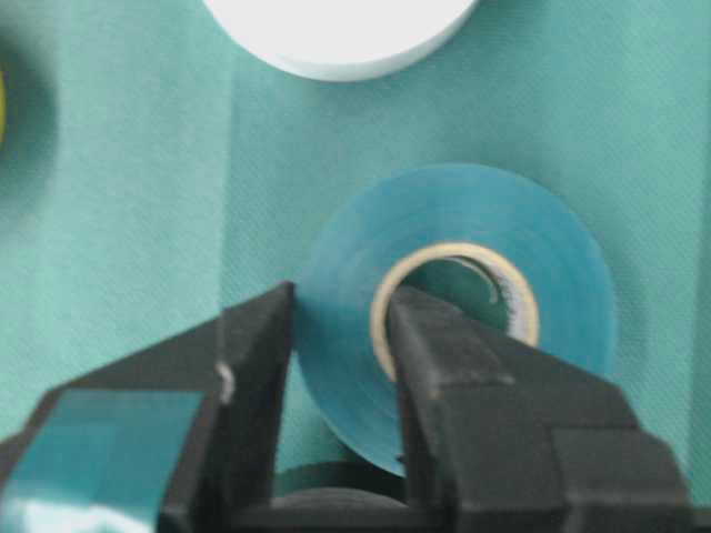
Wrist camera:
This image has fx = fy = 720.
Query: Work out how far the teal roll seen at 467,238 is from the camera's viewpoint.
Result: The depth is 0.144 meters.
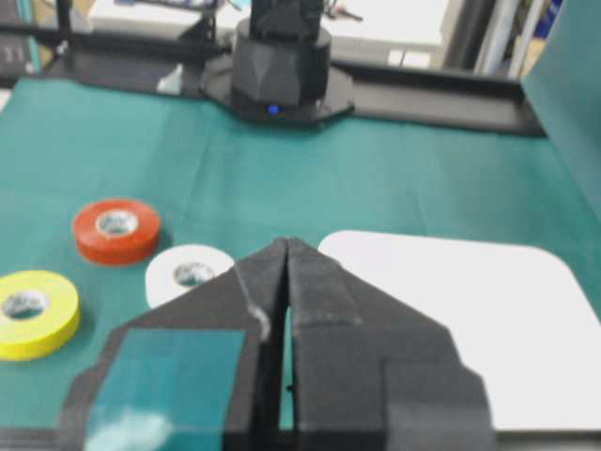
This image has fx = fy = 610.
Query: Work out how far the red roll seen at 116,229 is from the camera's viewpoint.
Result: The depth is 0.553 meters.
